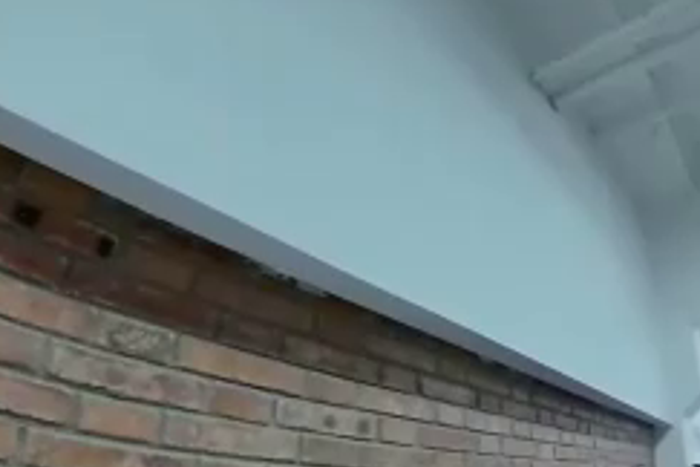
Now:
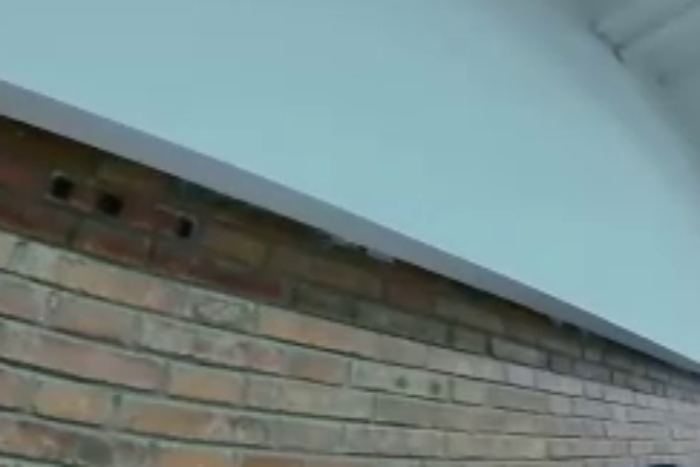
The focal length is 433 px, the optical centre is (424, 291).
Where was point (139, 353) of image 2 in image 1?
[48, 381]
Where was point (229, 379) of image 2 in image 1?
[144, 414]
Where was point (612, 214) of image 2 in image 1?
[541, 256]
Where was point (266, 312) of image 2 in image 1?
[187, 343]
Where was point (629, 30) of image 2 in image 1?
[564, 81]
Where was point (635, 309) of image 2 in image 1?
[561, 350]
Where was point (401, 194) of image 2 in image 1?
[336, 227]
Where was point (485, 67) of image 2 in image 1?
[426, 106]
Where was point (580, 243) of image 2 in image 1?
[510, 284]
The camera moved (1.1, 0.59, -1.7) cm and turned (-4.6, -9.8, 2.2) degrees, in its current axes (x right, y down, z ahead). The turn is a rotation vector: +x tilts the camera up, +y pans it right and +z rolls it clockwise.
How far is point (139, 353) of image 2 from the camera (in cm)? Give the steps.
Match in image 1: (48, 381)
Lens distortion: too large to triangulate
Depth by eye ≈ 56.8 cm
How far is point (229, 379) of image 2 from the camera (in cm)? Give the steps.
Match in image 1: (144, 414)
Lens distortion: too large to triangulate
Depth by eye ≈ 64.5 cm
